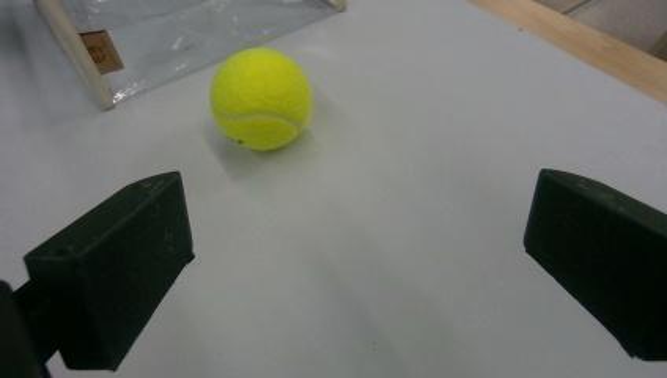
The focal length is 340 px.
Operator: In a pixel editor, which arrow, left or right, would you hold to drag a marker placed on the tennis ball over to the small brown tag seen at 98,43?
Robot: left
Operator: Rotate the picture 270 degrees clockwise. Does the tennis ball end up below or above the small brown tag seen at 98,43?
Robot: above
